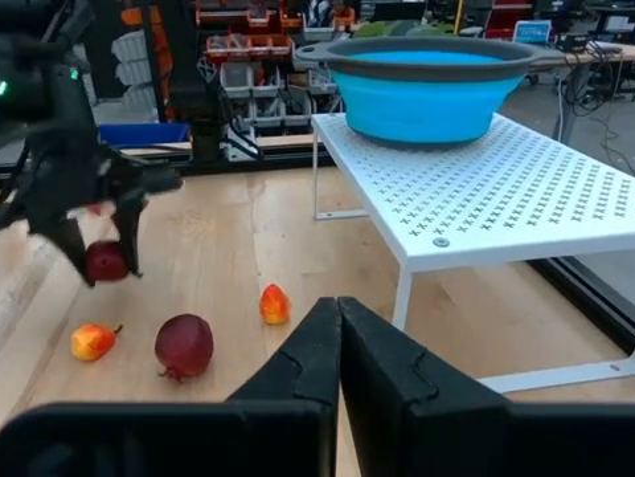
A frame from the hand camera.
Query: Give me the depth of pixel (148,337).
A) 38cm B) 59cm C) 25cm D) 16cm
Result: A
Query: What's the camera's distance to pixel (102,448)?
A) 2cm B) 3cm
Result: B
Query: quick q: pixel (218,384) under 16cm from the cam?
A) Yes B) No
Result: B
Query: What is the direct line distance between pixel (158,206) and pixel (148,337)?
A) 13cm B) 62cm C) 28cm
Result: C
